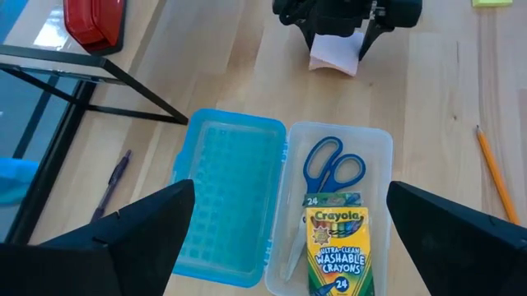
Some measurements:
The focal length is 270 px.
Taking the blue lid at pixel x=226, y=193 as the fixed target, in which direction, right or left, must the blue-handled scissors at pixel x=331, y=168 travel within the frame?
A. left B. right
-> A
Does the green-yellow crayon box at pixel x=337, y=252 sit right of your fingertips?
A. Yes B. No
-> A
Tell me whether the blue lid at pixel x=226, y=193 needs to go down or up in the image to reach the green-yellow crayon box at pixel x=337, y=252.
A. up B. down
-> B
